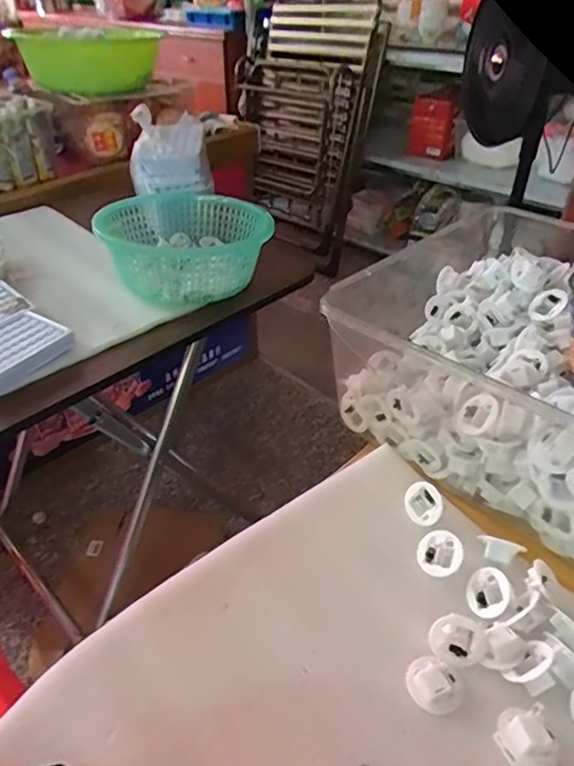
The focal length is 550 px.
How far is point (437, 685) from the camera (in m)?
0.325
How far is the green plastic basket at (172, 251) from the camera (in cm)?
77.8
